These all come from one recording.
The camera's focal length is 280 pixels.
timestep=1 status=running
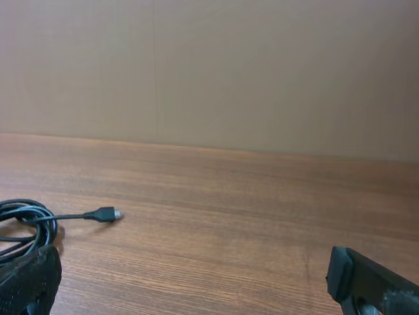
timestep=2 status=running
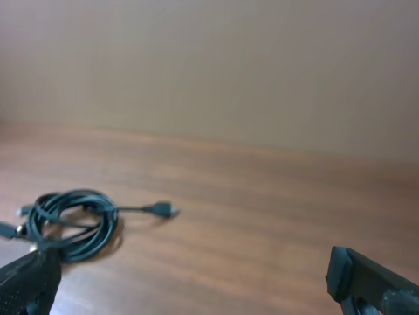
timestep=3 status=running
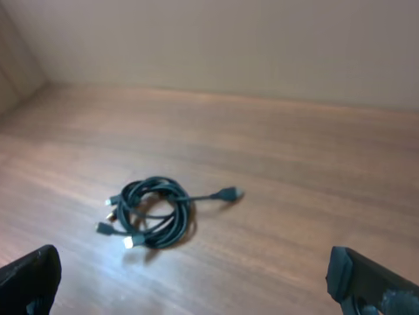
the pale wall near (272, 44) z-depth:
0.553 metres.
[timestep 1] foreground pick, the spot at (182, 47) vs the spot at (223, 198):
The spot at (223, 198).
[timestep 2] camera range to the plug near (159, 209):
0.410 metres.
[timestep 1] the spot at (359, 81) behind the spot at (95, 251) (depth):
0.190 metres.
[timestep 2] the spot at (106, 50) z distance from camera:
0.655 metres.
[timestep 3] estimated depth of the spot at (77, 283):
0.403 metres.
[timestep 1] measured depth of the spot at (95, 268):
0.322 metres.
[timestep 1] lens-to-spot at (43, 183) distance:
0.490 metres.
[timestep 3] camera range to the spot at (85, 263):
0.425 metres.
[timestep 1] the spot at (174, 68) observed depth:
0.581 metres.
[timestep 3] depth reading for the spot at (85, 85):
0.886 metres.
